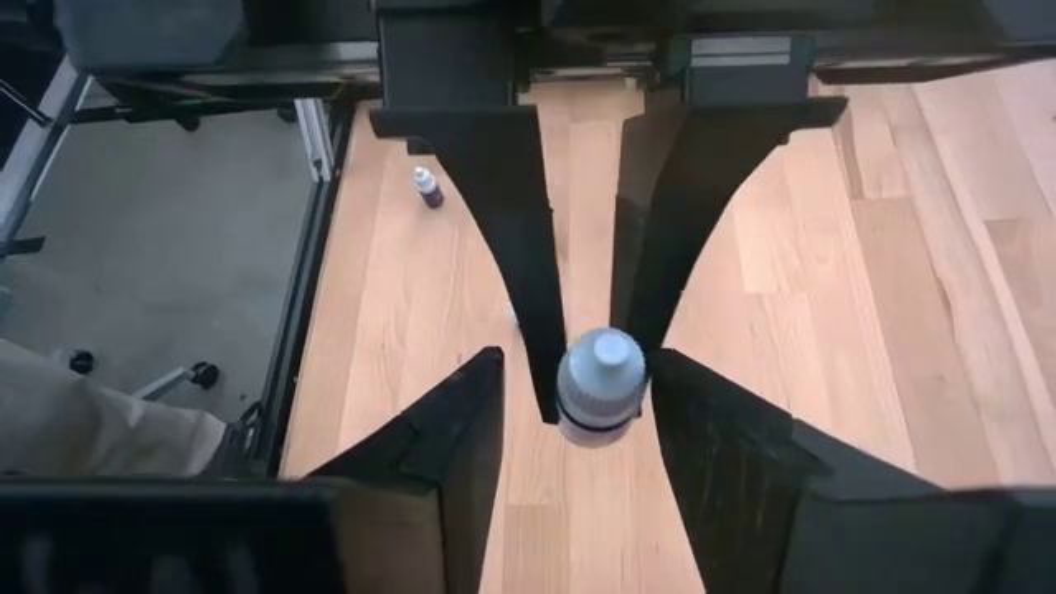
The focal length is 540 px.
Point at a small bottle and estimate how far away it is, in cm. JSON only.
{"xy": [603, 363], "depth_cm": 9.2}
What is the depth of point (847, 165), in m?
0.462
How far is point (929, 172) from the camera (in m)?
0.446
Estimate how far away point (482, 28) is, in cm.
9.0
